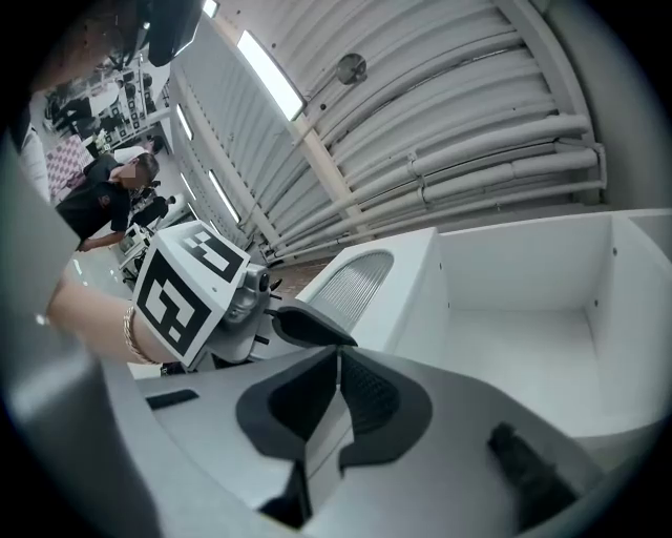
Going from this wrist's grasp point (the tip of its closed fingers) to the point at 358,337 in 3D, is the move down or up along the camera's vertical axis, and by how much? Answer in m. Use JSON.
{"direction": "down", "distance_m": 0.035}

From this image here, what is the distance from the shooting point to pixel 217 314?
75 mm

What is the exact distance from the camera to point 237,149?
207.0 cm

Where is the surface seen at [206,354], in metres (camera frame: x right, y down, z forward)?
(-0.092, 0.061, 0.082)

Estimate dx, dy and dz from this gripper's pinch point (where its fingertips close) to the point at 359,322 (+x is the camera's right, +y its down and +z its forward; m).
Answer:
(0.035, 0.023, 0.104)

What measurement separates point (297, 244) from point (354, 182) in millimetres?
1019

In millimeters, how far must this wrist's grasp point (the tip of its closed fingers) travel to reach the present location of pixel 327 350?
8

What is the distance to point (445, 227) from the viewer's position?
0.893 metres

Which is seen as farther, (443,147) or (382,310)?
(443,147)

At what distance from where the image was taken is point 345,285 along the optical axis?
347mm

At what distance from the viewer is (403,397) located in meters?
0.047

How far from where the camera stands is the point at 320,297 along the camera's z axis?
36.0 cm

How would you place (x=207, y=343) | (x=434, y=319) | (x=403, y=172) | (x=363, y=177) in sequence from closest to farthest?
(x=207, y=343), (x=434, y=319), (x=403, y=172), (x=363, y=177)

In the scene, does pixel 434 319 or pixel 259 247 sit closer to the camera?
pixel 434 319

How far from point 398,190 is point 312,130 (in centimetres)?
100.3

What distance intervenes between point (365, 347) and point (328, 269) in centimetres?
30.8

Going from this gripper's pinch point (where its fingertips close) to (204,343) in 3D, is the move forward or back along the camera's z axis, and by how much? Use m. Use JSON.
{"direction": "back", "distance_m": 0.033}

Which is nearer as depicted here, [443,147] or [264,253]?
[443,147]

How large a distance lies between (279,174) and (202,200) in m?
4.415

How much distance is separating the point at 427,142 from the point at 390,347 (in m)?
1.340

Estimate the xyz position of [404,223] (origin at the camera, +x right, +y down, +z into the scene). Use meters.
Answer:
(0.440, -0.296, 1.003)

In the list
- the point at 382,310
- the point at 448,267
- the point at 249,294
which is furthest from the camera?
the point at 448,267

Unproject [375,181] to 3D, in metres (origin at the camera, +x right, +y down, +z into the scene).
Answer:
(0.234, -0.559, 0.945)

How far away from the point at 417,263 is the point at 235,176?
3559mm

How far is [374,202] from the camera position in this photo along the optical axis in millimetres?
1461

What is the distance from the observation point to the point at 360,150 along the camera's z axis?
47.44 inches

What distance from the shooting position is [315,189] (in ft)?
5.897
